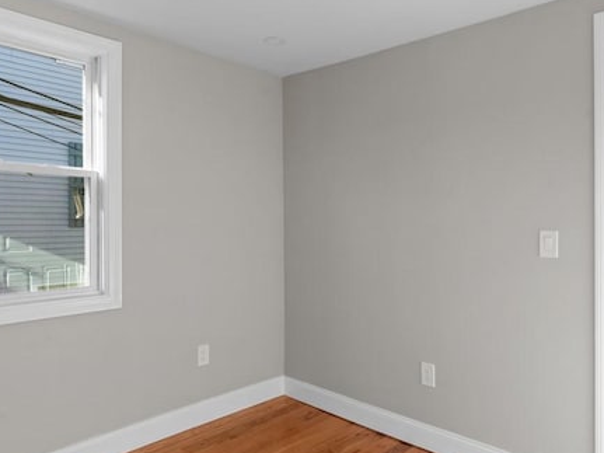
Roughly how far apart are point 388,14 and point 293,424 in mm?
2448

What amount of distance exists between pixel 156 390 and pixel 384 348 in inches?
54.3

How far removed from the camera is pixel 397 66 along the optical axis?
2.91 m

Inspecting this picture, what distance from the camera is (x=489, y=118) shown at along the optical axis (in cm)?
250

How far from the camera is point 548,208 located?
2296mm

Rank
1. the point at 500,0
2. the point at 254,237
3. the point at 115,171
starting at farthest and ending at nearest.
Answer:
the point at 254,237, the point at 115,171, the point at 500,0

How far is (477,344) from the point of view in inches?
101

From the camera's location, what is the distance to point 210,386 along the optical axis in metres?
3.17

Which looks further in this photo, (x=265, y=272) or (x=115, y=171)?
(x=265, y=272)

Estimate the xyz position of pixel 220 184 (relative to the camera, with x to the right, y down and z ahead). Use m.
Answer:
(-0.53, -0.27, 3.24)

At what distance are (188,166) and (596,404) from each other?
2.51 meters

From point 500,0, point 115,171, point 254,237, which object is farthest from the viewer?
point 254,237

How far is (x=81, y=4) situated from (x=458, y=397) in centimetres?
281

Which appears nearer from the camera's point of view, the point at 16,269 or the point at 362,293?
the point at 16,269

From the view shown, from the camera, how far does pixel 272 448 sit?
110 inches

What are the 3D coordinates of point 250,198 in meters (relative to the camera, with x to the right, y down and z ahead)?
(-0.36, -0.19, 3.42)

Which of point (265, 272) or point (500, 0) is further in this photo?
point (265, 272)

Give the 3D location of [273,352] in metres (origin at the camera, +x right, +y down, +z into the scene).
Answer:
(-0.20, 0.92, 3.55)

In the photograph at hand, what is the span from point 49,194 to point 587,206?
2634mm

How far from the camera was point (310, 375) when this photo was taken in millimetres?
3422

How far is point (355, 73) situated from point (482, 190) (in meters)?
1.16

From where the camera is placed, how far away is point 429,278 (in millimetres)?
2764

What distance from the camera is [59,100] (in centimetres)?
266
